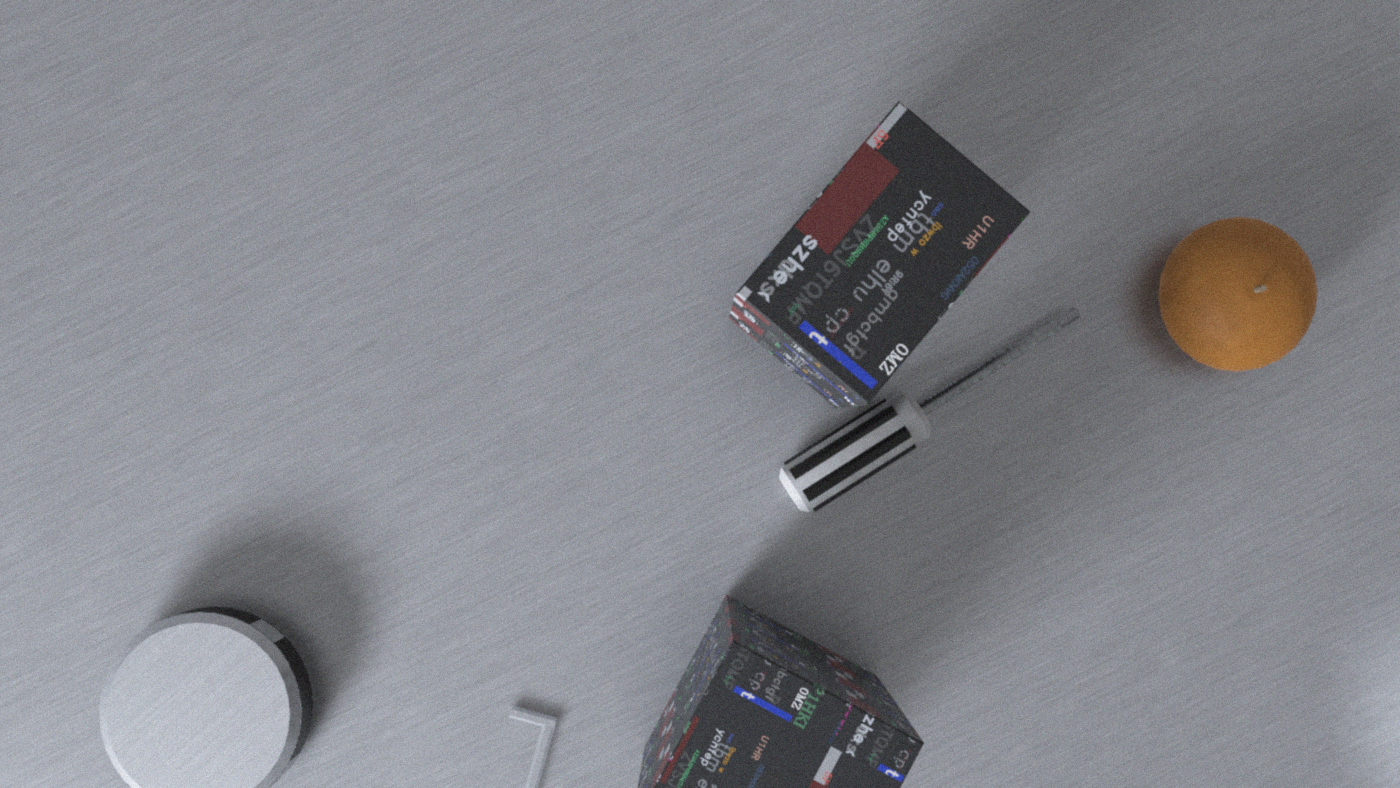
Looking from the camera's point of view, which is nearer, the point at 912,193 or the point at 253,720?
the point at 912,193

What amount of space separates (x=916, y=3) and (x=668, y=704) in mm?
324

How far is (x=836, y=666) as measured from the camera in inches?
32.25

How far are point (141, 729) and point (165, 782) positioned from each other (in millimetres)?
24

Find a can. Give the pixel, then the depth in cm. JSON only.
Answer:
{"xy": [206, 703], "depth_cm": 85.1}

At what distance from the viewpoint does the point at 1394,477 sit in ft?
2.913

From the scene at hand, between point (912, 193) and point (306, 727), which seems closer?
point (912, 193)

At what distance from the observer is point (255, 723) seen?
85.1cm

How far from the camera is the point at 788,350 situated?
0.781 metres

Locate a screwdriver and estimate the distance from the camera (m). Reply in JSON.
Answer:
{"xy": [886, 432], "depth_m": 0.864}

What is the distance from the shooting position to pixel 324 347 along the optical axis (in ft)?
2.915

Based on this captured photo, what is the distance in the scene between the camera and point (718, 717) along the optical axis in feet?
2.291

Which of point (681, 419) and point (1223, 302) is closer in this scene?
point (1223, 302)

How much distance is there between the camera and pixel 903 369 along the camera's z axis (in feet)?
2.915

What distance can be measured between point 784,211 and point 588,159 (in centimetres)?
8.9

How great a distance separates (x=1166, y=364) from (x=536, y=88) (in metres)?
0.301

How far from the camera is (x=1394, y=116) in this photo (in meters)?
0.890

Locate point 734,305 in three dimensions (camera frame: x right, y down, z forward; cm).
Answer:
(1.3, -3.4, 78.4)

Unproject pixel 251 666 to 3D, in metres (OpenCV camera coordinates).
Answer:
(-0.188, 0.114, 0.852)
